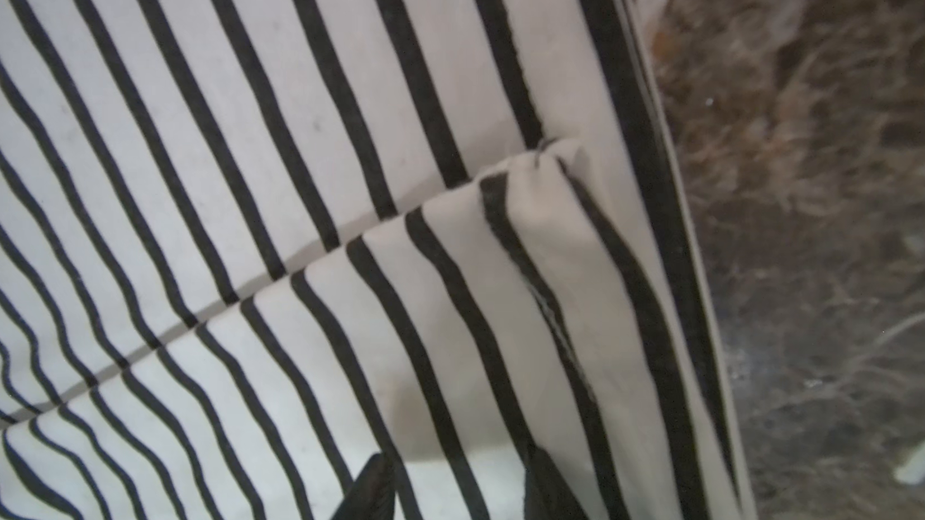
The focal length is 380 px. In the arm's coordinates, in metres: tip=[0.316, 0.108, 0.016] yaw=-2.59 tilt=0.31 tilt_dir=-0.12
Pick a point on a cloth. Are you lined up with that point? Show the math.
Cloth: pixel (278, 256)
Spot straight below the gripper: (467, 448)
Gap right in the picture ≈ -0.051 m
Gap up in the picture ≈ 0.048 m
Picture right, in the arm's axes = (cos(yaw), sin(yaw)) = (cos(-2.59), sin(-2.59)) = (-0.852, -0.524)
Picture up, in the arm's axes = (-sin(yaw), cos(yaw)) = (0.524, -0.852)
Move = gap right × picture right + gap up × picture up = -0.051 × (-0.852, -0.524) + 0.048 × (0.524, -0.852) = (0.069, -0.014) m
Goal = tip + move = (0.316, 0.108) + (0.069, -0.014) = (0.385, 0.094) m
Distance to move = √(0.069² + (-0.014)²) = 0.070 m
Lined up (within 0.02 m)? 0.070 ≥ 0.02, so no
